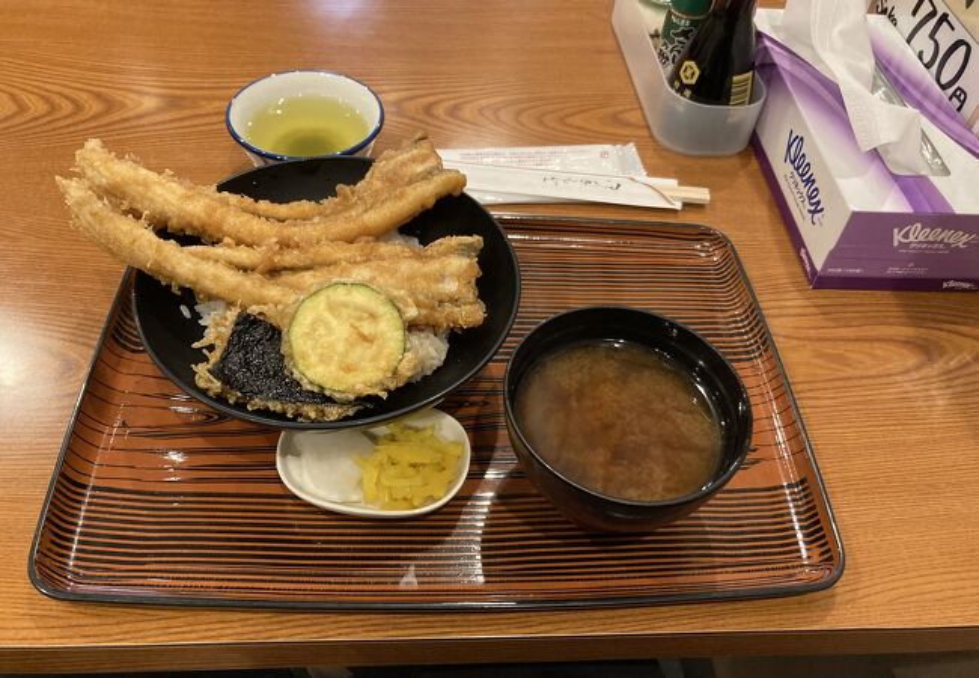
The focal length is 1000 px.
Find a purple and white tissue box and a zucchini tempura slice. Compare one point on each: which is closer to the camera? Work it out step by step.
Purple and white tissue box: pixel (859, 184), depth ~ 54.2 cm
Zucchini tempura slice: pixel (345, 339), depth ~ 45.3 cm
Comparison: 45.3 < 54.2
Answer: zucchini tempura slice
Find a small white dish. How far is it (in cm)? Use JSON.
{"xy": [339, 469], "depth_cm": 46.1}
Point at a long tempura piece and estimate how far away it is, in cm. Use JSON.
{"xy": [295, 277], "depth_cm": 48.9}
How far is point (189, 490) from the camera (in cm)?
45.8
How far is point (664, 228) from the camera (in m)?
0.577
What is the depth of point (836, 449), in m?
0.495
